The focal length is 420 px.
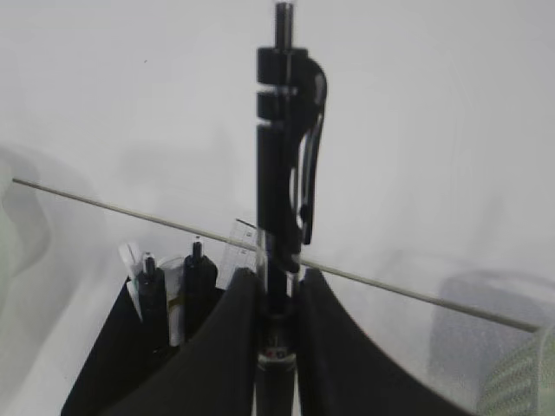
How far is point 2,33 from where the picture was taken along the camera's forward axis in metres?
0.443

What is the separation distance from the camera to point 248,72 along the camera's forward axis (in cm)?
44.8

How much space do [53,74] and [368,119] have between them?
0.313 m

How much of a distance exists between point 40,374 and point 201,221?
0.492 feet

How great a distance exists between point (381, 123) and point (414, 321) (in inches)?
7.72

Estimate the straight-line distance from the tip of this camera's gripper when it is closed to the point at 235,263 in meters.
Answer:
0.087

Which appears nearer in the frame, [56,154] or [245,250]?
[245,250]

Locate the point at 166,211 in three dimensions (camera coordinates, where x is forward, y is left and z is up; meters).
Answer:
(0.351, 0.093, -0.016)

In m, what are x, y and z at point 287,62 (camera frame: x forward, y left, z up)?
(0.090, -0.002, 0.027)

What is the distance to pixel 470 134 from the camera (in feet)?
1.402

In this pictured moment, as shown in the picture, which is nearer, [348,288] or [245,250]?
[245,250]

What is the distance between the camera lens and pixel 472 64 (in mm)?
485

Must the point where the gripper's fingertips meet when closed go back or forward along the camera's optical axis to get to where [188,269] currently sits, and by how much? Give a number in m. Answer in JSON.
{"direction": "forward", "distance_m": 0.077}

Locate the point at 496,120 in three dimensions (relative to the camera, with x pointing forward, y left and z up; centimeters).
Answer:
(44.1, -22.3, 7.4)

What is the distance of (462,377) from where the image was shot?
303 mm

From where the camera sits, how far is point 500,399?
0.266 metres

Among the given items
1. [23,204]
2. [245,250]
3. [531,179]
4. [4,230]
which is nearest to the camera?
[245,250]

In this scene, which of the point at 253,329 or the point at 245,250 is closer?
the point at 253,329

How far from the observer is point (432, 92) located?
45.6 centimetres

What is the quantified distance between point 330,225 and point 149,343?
0.190 m

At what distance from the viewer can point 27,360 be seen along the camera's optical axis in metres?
0.283

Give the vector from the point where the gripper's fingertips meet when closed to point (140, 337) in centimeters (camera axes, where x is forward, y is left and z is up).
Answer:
(8.8, 6.6, -4.6)

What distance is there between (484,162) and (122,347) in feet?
1.165

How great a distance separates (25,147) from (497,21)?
0.544 meters

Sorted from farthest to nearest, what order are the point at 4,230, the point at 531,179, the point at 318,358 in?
the point at 531,179, the point at 4,230, the point at 318,358

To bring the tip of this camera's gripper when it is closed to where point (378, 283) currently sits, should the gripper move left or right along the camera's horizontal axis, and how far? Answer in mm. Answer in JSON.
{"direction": "right", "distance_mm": 79}

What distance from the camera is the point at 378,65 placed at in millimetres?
471
